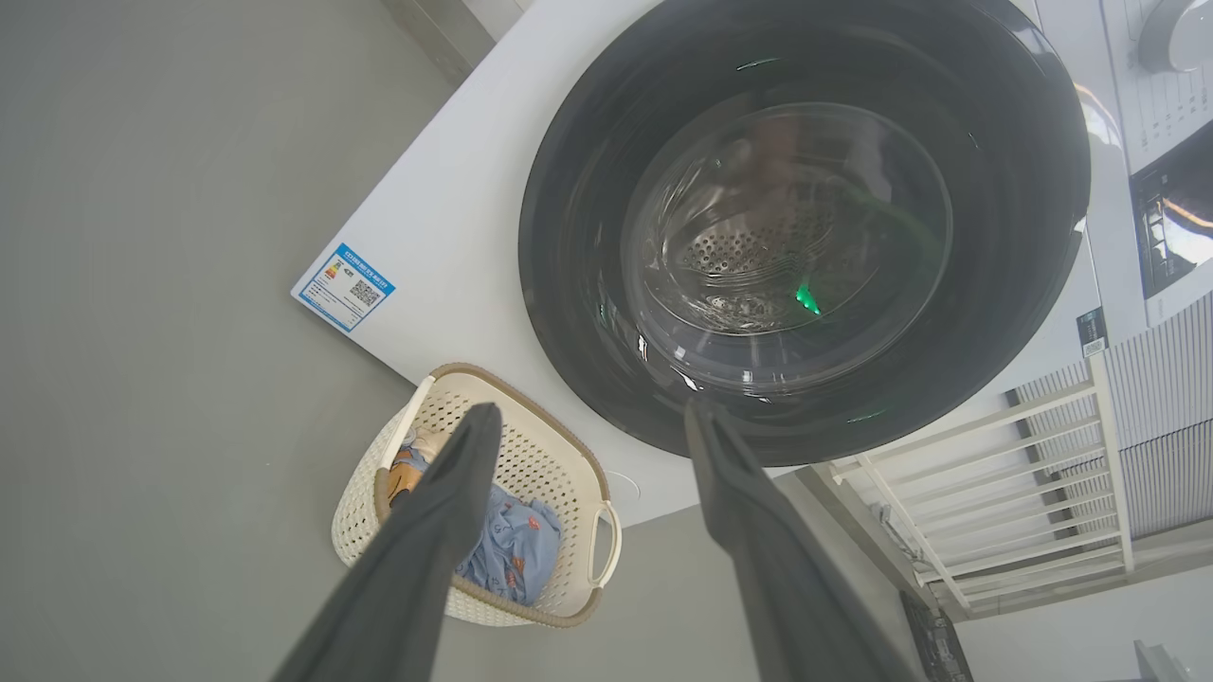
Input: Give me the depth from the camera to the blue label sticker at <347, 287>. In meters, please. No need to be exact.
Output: roughly 0.50 meters
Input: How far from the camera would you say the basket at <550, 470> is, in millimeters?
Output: roughly 630 millimeters
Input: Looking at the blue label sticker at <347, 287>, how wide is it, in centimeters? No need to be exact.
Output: roughly 7 centimeters
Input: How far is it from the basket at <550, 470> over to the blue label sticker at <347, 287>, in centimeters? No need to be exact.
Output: roughly 33 centimeters
